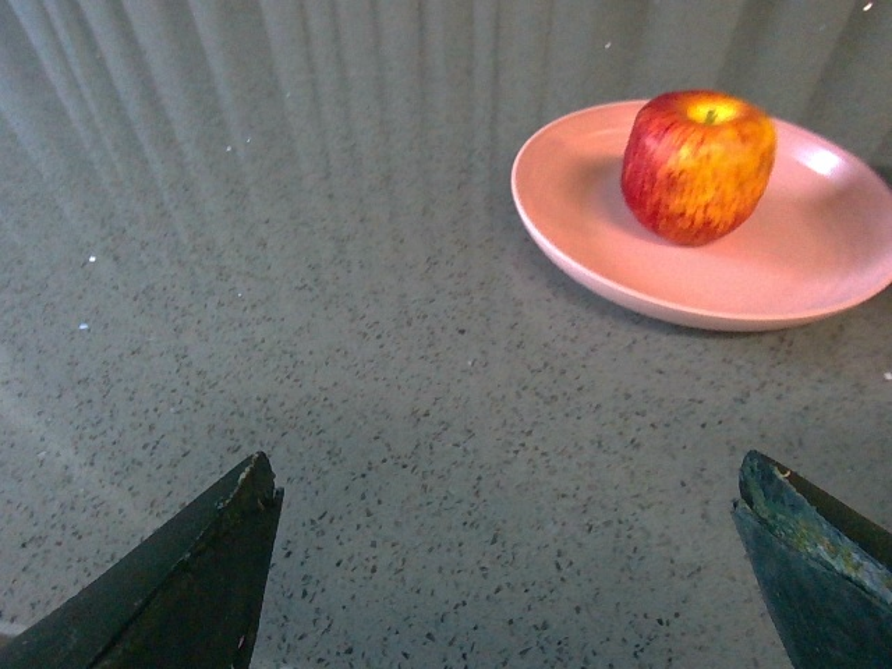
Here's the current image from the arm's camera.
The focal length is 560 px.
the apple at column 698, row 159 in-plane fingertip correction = right: 10.6 cm / up: 1.6 cm
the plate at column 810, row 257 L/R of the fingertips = right
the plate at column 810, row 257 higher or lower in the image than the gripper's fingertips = higher
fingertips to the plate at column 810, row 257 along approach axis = 19.1 cm
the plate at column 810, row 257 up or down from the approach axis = down
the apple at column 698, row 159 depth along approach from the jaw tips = 18.1 cm
